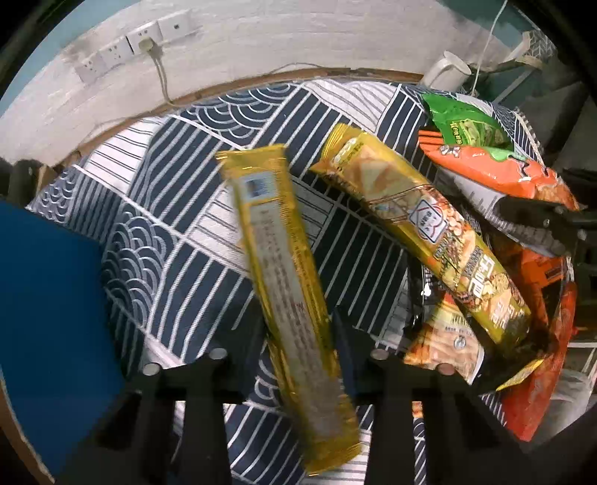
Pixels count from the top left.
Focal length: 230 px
- In this picture, how far from the camera is the patterned cloth at 179,209, in cm?
= 13.2
- I need the actual distance from the long yellow snack pack at 276,254 to the spot at pixel 341,199, not the on-screen one. Give it in cm.
= 7.6
- If you measured from the camera, would the spot at pixel 424,79 or the long yellow snack pack at 276,254 be closer?
= long yellow snack pack at 276,254
- the spot at pixel 341,102 further from lens than the spot at pixel 471,249
Return a boolean.
= true
- Assess if the spot at pixel 268,64 is at a larger distance from the camera than the spot at pixel 209,367. Return a boolean.
= true
- The spot at pixel 471,249 from the patterned cloth at 179,209, distance, in cm?
= 19.0
